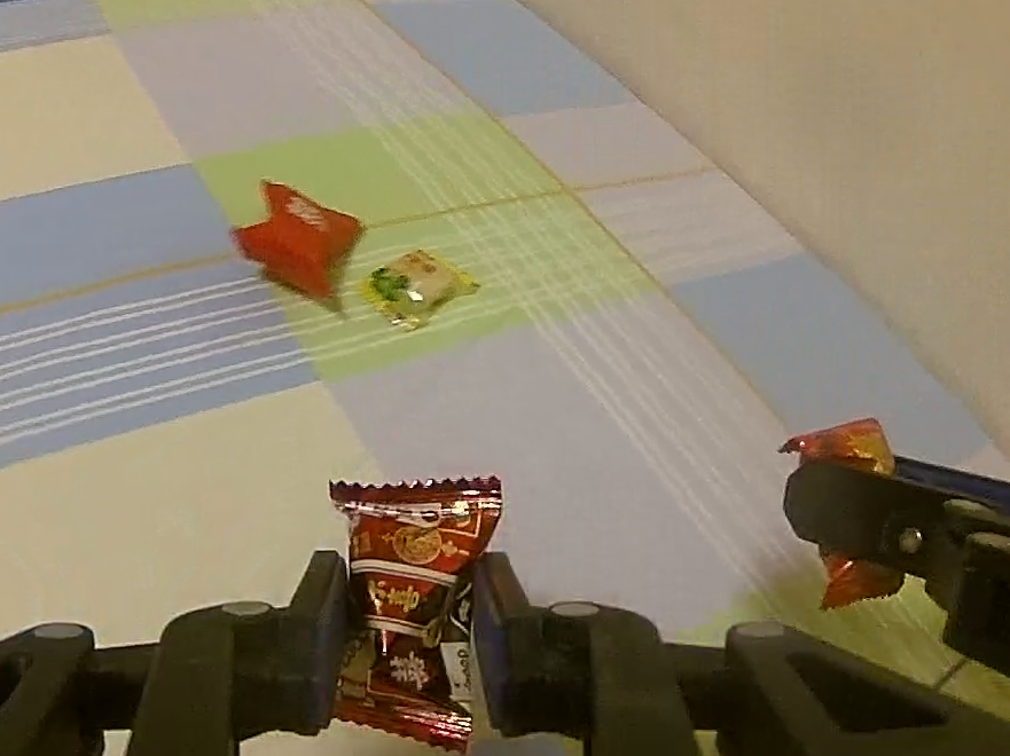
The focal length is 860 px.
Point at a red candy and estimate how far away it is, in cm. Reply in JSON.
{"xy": [299, 241], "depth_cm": 33.7}
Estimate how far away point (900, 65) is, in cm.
37.0
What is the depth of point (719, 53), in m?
0.470
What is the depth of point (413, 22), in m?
0.541
